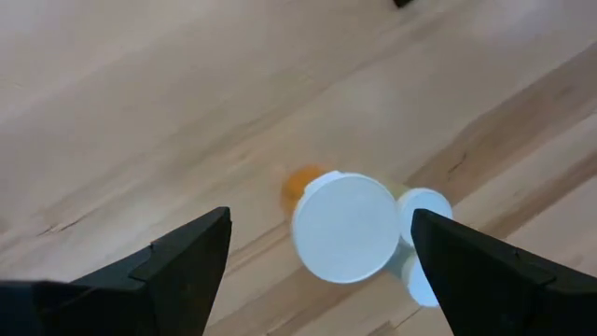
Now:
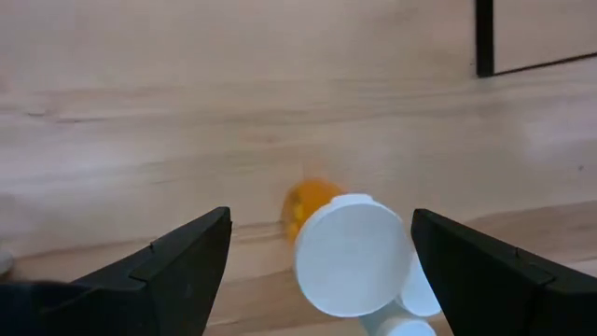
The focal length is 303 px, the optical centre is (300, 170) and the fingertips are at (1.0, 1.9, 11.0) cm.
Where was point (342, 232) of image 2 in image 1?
[329, 209]
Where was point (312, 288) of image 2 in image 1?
[318, 266]
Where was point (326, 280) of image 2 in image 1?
[328, 254]
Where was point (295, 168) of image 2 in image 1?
[277, 170]
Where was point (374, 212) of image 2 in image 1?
[349, 181]
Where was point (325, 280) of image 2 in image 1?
[327, 255]
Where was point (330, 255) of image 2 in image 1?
[326, 233]
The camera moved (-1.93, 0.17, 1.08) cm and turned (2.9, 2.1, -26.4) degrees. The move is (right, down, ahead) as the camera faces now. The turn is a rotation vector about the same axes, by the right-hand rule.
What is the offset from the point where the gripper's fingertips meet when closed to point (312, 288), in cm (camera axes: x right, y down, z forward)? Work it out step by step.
In image 1: (318, 266)
Lens distortion: small
Corrected for the turn = (318, 266) rotated by (-2.9, -2.1, 26.4) degrees = (259, 278)
Parallax in x = 259 - 312 = -53 px
Pixels from centre = 259 - 300 = -41 px
Depth = (focal length × move right - pixels from centre × move ahead) / parallax = (303 × (-1.93) - (-41) × 1.08) / (-53) = (-584.79 - (-44.28)) / (-53) = -540.51 / (-53) = 10.2 cm
Right of the camera = (x - centre x) × depth / focal length = (312 - 300) × 10.2 / 303 = 0.4 cm
Down from the camera = (y - centre y) × depth / focal length = (288 - 170) × 10.2 / 303 = 4.0 cm
Offset = (right, down, depth) - fingertips = (0.4, 4.0, 10.2) - (1.0, 1.9, 11.0) = (-0.6, 2.1, -0.8) cm
Between the fingers? maybe
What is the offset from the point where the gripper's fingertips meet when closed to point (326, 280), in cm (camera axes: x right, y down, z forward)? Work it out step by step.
In image 1: (328, 254)
Lens distortion: small
Corrected for the turn = (328, 254) rotated by (-2.9, -2.1, 26.4) degrees = (273, 271)
Parallax in x = 273 - 326 = -53 px
Pixels from centre = 273 - 300 = -27 px
Depth = (focal length × move right - pixels from centre × move ahead) / parallax = (303 × (-1.93) - (-27) × 1.08) / (-53) = (-584.79 - (-29.16)) / (-53) = -555.63 / (-53) = 10.5 cm
Right of the camera = (x - centre x) × depth / focal length = (326 - 300) × 10.5 / 303 = 0.9 cm
Down from the camera = (y - centre y) × depth / focal length = (280 - 170) × 10.5 / 303 = 3.8 cm
Offset = (right, down, depth) - fingertips = (0.9, 3.8, 10.5) - (1.0, 1.9, 11.0) = (-0.1, 1.9, -0.5) cm
Between the fingers? maybe
